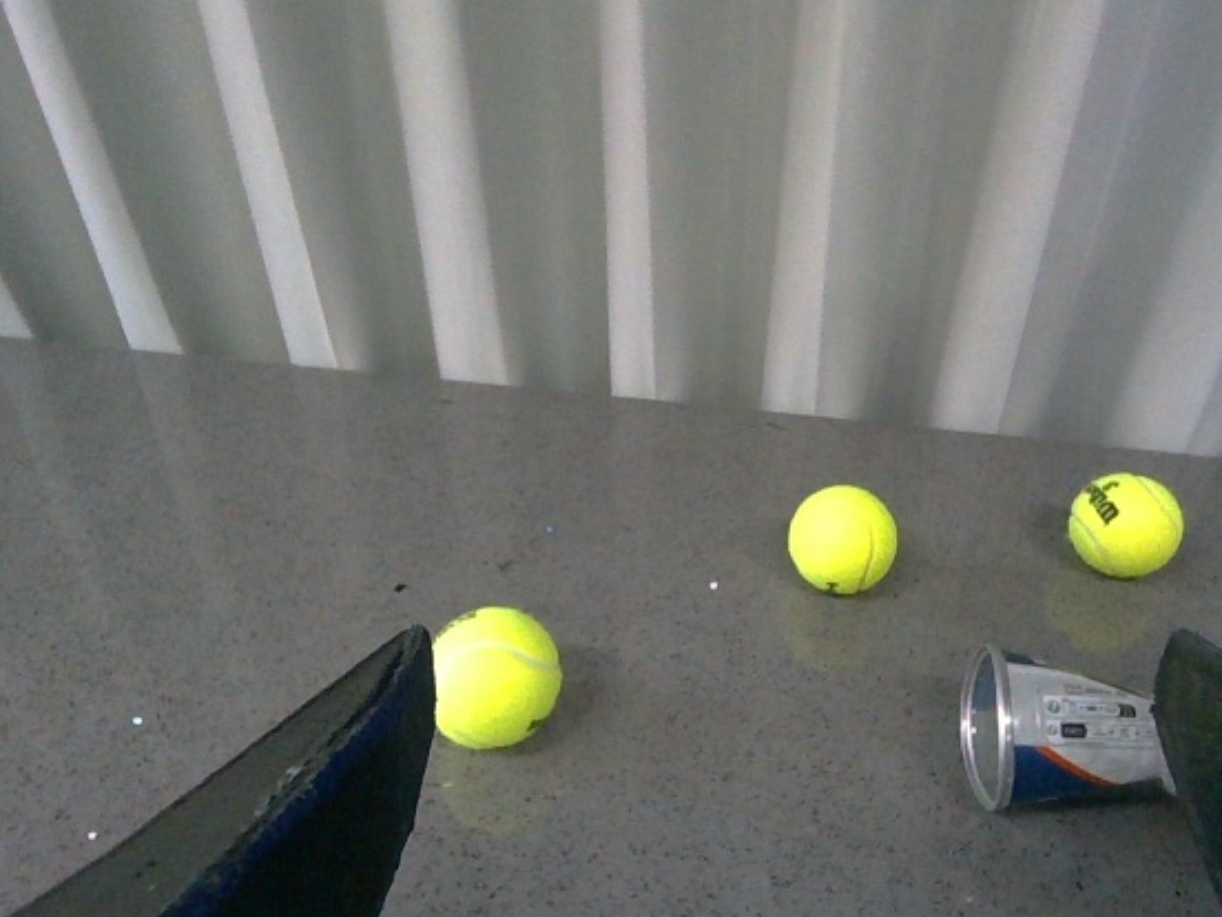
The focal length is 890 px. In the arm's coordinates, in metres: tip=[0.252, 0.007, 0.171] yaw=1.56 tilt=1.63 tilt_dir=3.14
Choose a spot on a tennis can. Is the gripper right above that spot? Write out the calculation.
Tennis can: at (1063, 734)
Spot straight below the gripper: below the image
Gap right in the image: about 0.148 m
Gap up in the image: about 0.206 m
Image right, in the arm's axes = (cos(yaw), sin(yaw)) = (cos(1.56), sin(1.56)) = (0.011, 1.000)
Image up, in the arm's axes = (-sin(yaw), cos(yaw)) = (-1.000, 0.011)
Move = gap right * image right + gap up * image up = 0.148 * (0.011, 1.000) + 0.206 * (-1.000, 0.011) = (-0.204, 0.150) m
Goal = tip + move = (0.252, 0.007) + (-0.204, 0.150) = (0.048, 0.157) m
Distance to move = sqrt((-0.204)^2 + 0.150^2) = 0.253 m
Lined up (within 0.02 m)? 0.253 >= 0.02, so no
